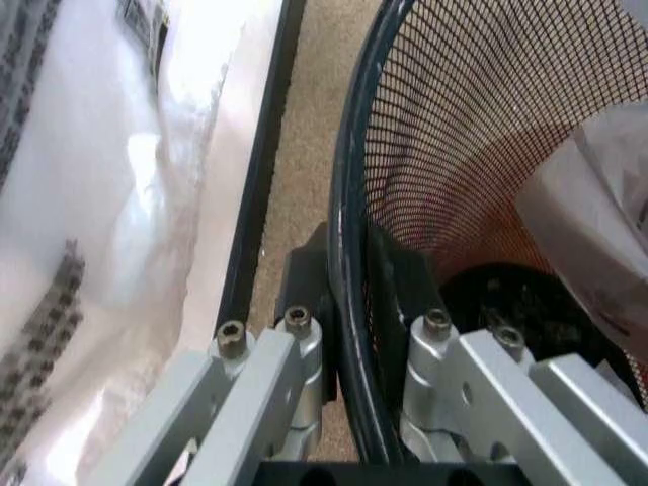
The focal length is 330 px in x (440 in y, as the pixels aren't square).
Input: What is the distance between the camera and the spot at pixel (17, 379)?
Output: 0.099 meters
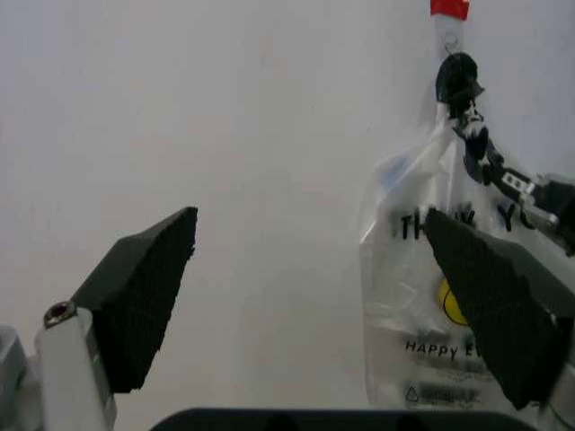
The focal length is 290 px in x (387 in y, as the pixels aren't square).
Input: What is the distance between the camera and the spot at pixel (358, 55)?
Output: 0.438 meters
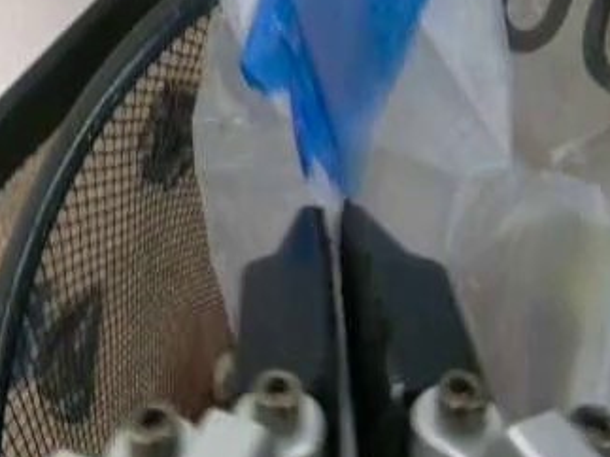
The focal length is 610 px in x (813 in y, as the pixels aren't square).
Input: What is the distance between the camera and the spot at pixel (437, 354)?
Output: 0.098 meters
